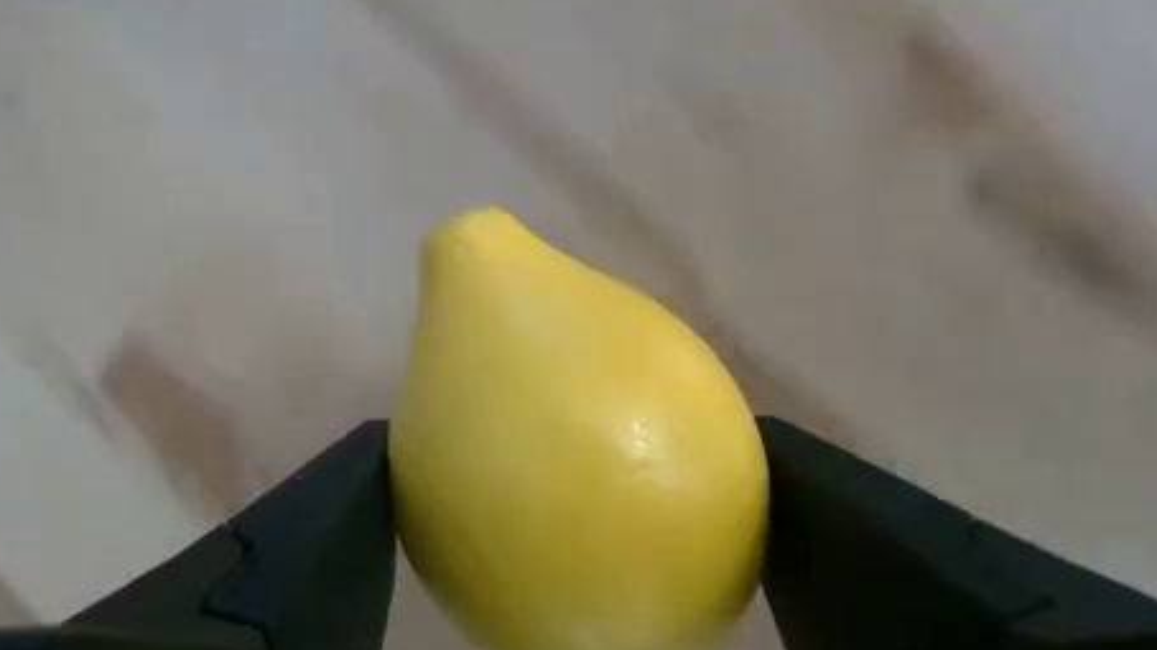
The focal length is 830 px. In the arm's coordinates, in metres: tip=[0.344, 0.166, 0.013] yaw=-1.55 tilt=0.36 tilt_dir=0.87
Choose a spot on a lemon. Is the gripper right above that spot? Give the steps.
Lemon: at (572, 485)
Going straight down, the gripper lands at: (586, 447)
Offset right in the picture ≈ 0.003 m
Offset up in the picture ≈ 0.004 m
Picture right, in the arm's axes = (cos(yaw), sin(yaw)) = (cos(-1.55), sin(-1.55)) = (0.021, -1.000)
Picture up, in the arm's axes = (-sin(yaw), cos(yaw)) = (1.000, 0.021)
Move = offset right * picture right + offset up * picture up = 0.003 * (0.021, -1.000) + 0.004 * (1.000, 0.021) = (0.004, -0.003) m
New position = tip + move = (0.344, 0.166) + (0.004, -0.003) = (0.348, 0.163) m
Distance to move = sqrt(0.004^2 + (-0.003)^2) = 0.005 m
Lined up (within 0.02 m)? 0.005 < 0.02, so yes
